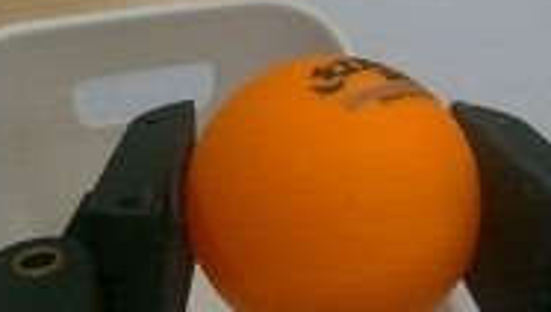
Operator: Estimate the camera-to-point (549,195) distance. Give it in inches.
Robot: 2.9 in
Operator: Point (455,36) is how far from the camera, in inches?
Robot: 12.1 in
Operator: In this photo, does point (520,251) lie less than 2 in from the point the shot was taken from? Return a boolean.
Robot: False
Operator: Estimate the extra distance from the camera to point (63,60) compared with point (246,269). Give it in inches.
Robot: 3.2 in
